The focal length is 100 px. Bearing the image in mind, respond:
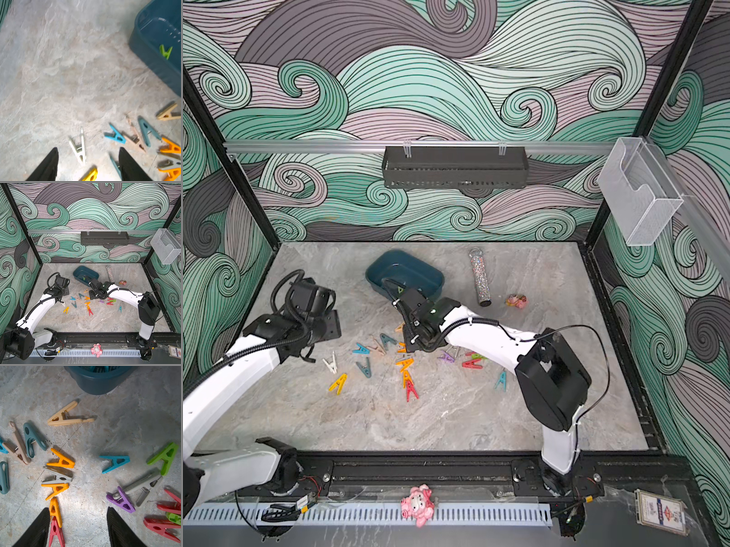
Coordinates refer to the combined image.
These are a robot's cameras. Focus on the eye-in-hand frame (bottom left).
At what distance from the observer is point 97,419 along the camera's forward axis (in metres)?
0.175

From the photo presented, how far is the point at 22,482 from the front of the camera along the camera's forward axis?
7.02 inches

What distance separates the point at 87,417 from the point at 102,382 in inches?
2.52

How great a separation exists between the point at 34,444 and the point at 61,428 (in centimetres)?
5.7

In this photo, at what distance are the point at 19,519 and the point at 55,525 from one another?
7.9 centimetres

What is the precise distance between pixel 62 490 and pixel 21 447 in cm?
10.1

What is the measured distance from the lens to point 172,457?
176 mm

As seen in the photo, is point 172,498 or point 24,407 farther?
point 172,498

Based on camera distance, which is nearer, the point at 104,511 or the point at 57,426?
the point at 57,426

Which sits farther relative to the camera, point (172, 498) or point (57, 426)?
point (172, 498)

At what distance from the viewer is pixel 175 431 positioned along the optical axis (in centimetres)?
18.2

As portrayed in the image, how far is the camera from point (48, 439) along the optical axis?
0.174 m

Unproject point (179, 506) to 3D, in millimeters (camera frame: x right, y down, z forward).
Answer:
(138, 73, 184)

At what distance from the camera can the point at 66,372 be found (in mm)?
166

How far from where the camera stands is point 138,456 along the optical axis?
183 millimetres

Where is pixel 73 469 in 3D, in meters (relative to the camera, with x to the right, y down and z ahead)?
(-0.030, 0.022, 0.181)

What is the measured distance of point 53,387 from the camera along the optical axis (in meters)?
0.167
